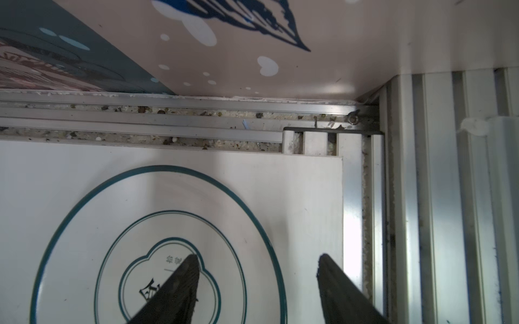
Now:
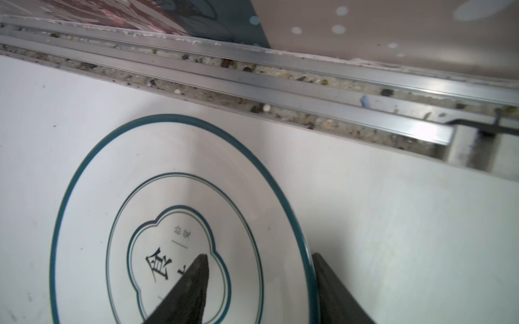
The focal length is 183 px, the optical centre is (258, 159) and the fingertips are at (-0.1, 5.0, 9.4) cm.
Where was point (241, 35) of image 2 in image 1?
[150, 88]
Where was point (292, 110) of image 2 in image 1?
[193, 138]
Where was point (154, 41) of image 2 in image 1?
[71, 98]
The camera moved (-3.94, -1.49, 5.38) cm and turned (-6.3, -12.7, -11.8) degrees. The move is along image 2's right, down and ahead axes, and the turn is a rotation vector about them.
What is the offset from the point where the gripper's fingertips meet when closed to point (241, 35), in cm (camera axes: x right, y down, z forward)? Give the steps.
Match in image 1: (150, 88)
Lens distortion: small
Corrected for the turn = (150, 88) rotated by (6.3, 12.7, 11.8) degrees = (212, 55)
Shift in x = 212 - 241 = -29 px
Pixels from centre = 212 - 258 = -46 px
Depth = (focal length × move right - pixels from centre × move ahead) / shift = (183 × (-3.94) - (-46) × 5.38) / (-29) = (-721.02 - (-247.48)) / (-29) = -473.54 / (-29) = 16.3 cm
Right of the camera ≈ -1.5 cm
Down from the camera ≈ -10.3 cm
From the fingertips = (right, down, depth) - fingertips = (-1.5, -10.3, 16.3) - (-0.1, 5.0, 9.4) = (-1.4, -15.3, 6.9) cm
Is that point where the fingertips would close? no
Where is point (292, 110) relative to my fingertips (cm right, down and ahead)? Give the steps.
Match in image 1: (193, 138)
Lens distortion: small
Corrected for the turn = (193, 138) rotated by (6.3, 12.7, 11.8) degrees = (242, 110)
Shift in x = 242 - 292 = -50 px
Pixels from centre = 242 - 258 = -16 px
Depth = (focal length × move right - pixels from centre × move ahead) / shift = (183 × (-3.94) - (-16) × 5.38) / (-50) = (-721.02 - (-86.08)) / (-50) = -634.94 / (-50) = 12.7 cm
Right of the camera ≈ 2.4 cm
Down from the camera ≈ -3.2 cm
From the fingertips = (right, down, depth) - fingertips = (2.4, -3.2, 12.7) - (-0.1, 5.0, 9.4) = (2.5, -8.2, 3.3) cm
Is that point where the fingertips would close? no
